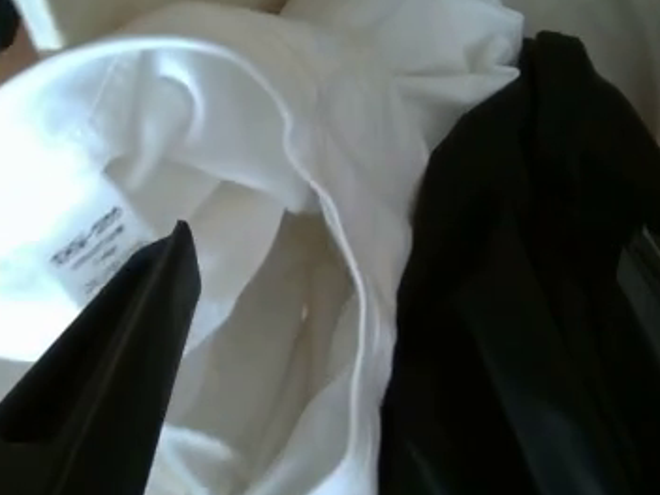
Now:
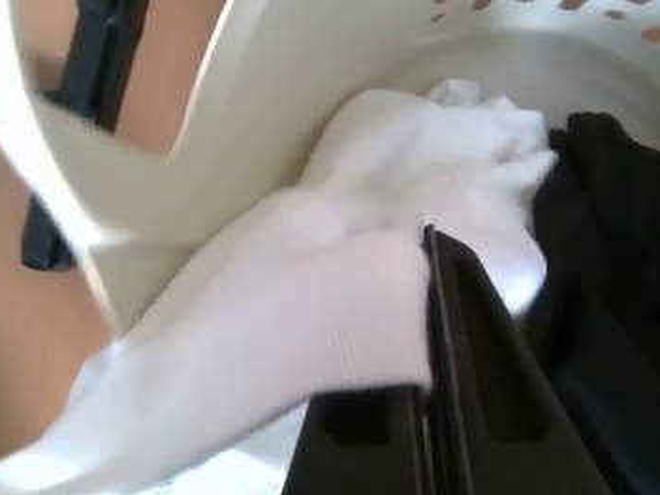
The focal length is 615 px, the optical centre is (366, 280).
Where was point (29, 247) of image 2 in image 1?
out of view
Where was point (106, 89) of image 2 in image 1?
out of view
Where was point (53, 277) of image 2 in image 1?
out of view
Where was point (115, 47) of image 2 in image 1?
out of view
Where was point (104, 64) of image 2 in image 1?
out of view
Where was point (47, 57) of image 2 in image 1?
out of view
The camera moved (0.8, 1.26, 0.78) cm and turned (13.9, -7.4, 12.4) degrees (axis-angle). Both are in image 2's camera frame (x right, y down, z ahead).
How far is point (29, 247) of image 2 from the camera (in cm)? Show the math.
Same point in image 1: out of view, so can't triangulate
Depth ≈ 45.3 cm
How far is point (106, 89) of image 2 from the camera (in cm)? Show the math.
Same point in image 1: out of view, so can't triangulate
Depth ≈ 45.2 cm
